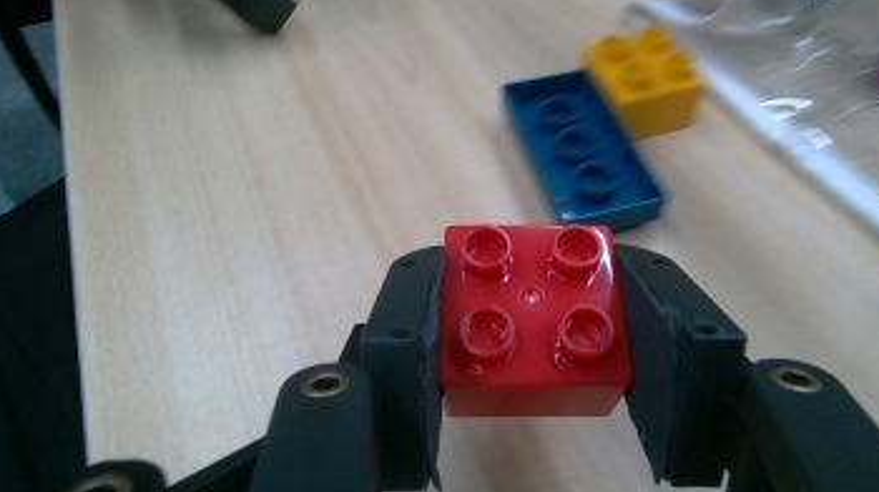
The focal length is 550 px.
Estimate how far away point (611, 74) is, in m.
0.180
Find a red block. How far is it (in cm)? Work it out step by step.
Position in the image: (533, 340)
Opposite edges: (536, 227), (536, 415)
Apparent size = 415 − 227 = 188 px
Real size ≈ 3.4 cm
Distance = focal length × real size / apparent size = 550 × 3.4 / 188 = 9.9 cm
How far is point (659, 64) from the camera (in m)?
0.183
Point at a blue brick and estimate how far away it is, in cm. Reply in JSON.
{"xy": [593, 174], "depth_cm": 16.9}
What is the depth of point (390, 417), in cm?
7.2
